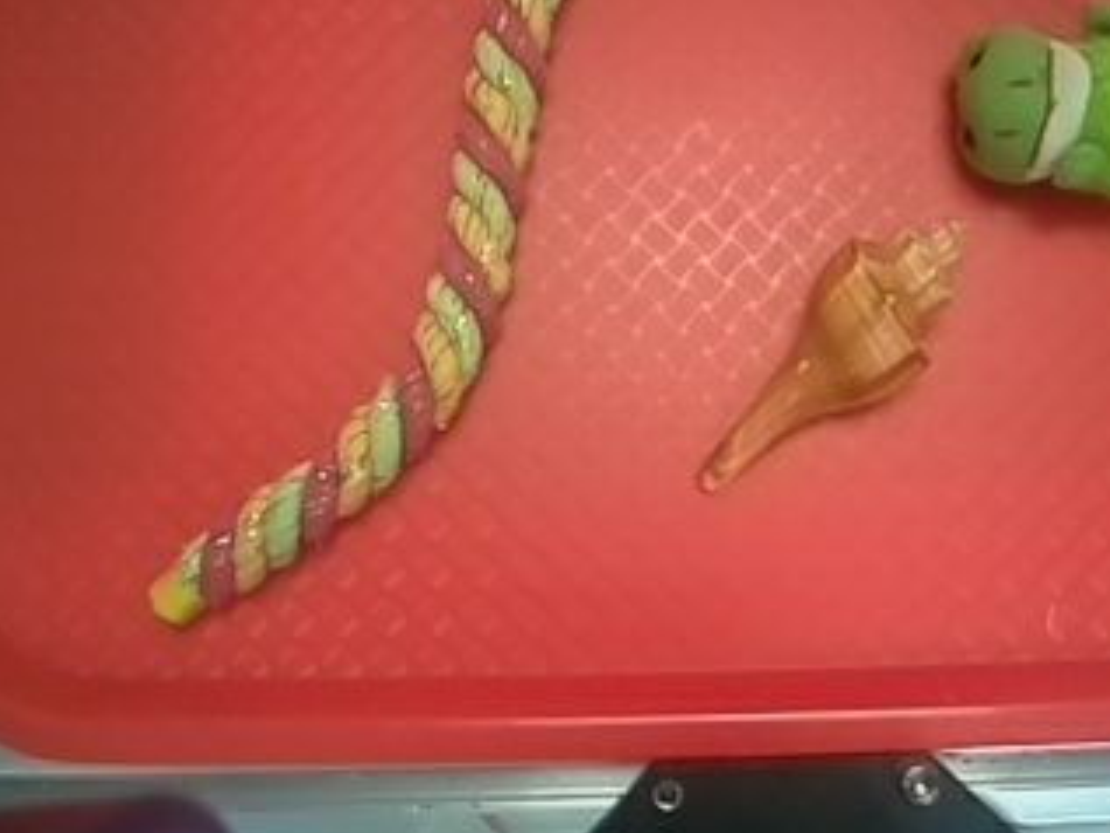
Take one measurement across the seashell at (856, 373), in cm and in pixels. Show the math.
Physical span ≈ 2.6 cm
Edge pixels: (797, 337), (890, 394)
Span in pixels = √((890 - 797)² + (394 - 337)²) = 109 px
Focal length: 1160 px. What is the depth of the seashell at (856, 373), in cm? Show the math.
Depth = focal length × physical span / span in pixels = 1160 × 2.6 / 109 = 27.7 cm
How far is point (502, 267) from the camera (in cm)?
28.1
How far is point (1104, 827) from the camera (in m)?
0.29
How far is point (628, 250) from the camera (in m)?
0.29
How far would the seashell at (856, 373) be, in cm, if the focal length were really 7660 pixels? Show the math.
Depth = focal length × physical span / span in pixels = 7660 × 2.6 / 109 = 182.7 cm
